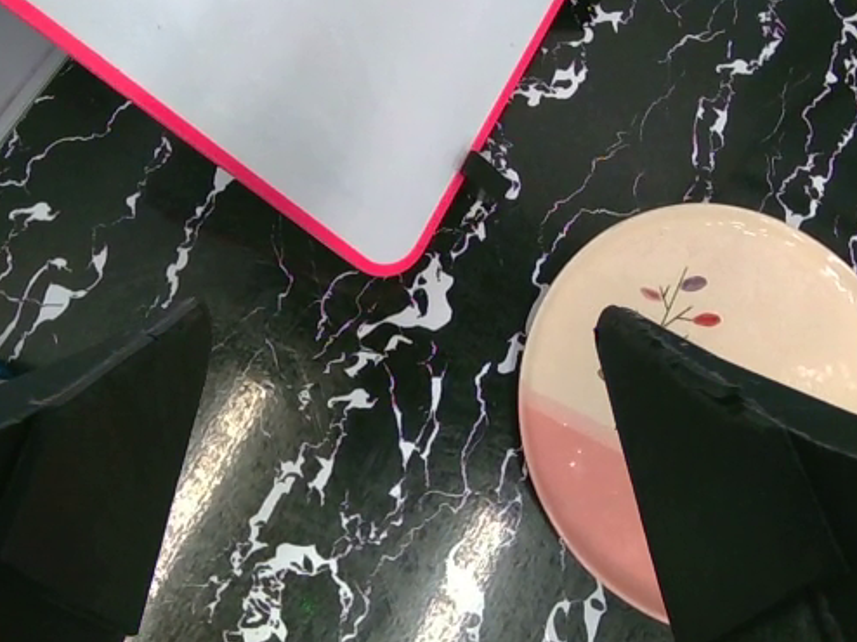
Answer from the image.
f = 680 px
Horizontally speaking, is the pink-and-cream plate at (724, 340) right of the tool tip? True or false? true
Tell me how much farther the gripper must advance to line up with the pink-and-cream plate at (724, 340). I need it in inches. 4.2
